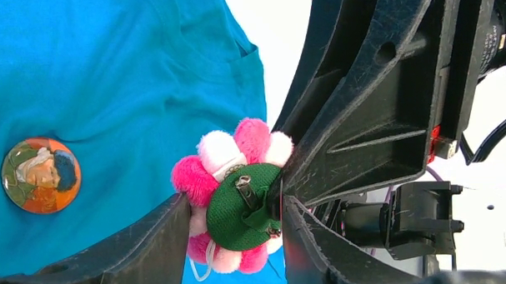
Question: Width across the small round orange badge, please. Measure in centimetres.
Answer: 4.3

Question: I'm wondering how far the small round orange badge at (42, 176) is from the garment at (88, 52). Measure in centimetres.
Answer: 8.7

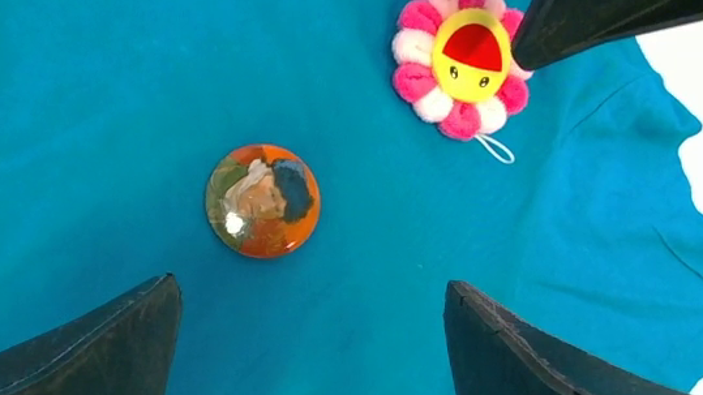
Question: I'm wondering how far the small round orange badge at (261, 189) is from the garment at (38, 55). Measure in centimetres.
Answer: 8.9

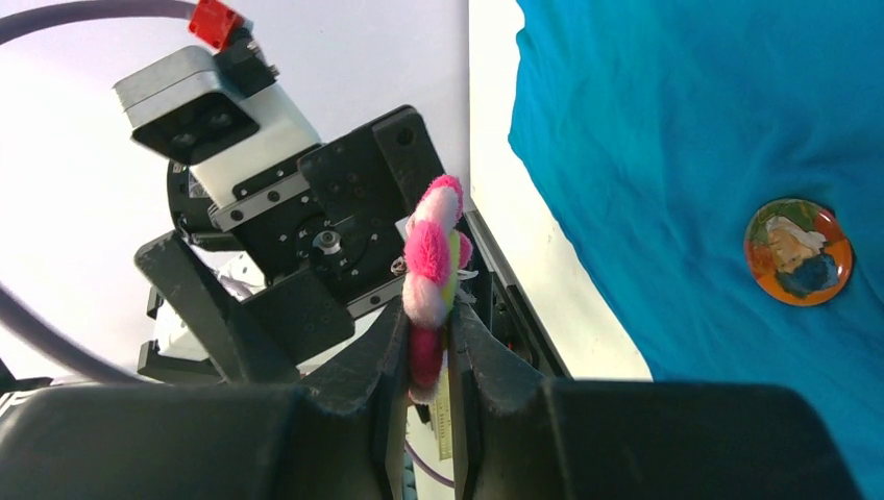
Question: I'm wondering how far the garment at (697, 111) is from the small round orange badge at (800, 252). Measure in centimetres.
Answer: 8.8

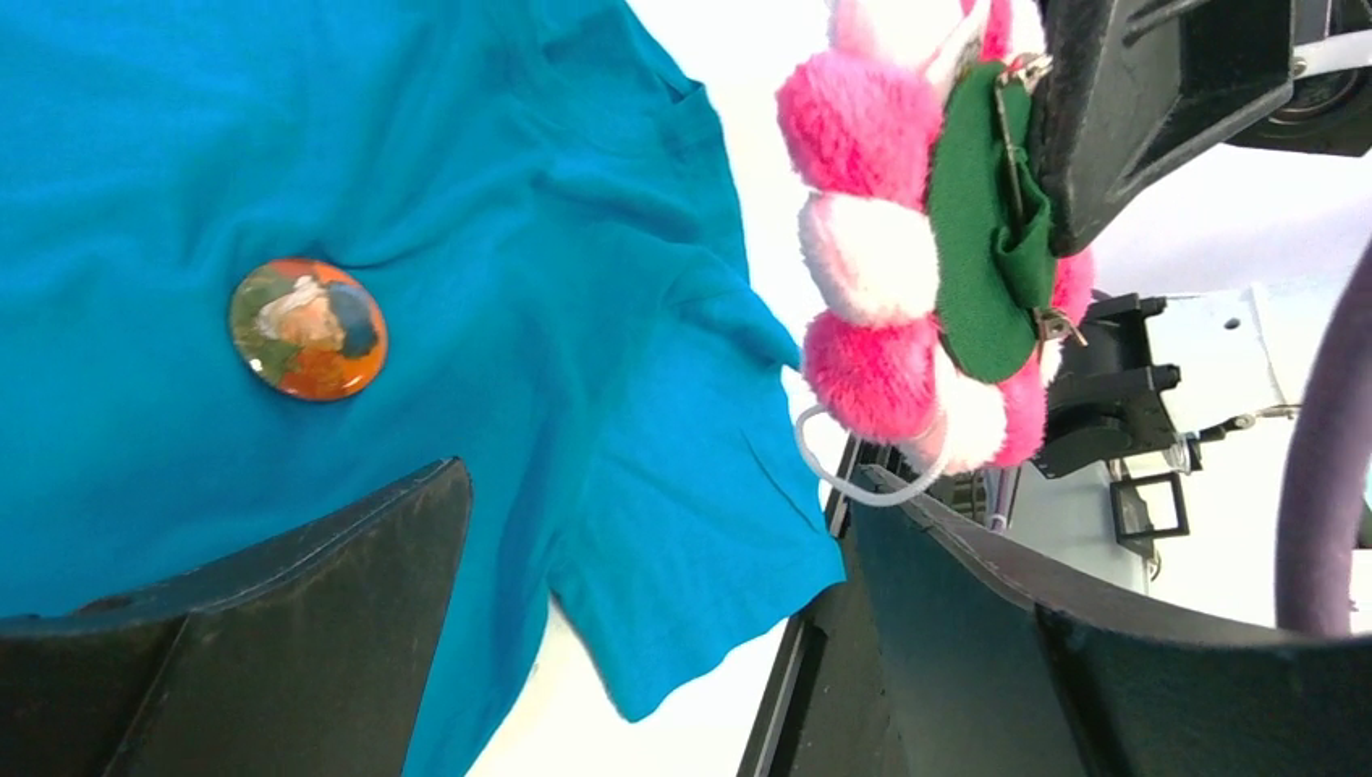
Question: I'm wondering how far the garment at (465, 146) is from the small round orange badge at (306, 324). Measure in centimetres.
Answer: 9.5

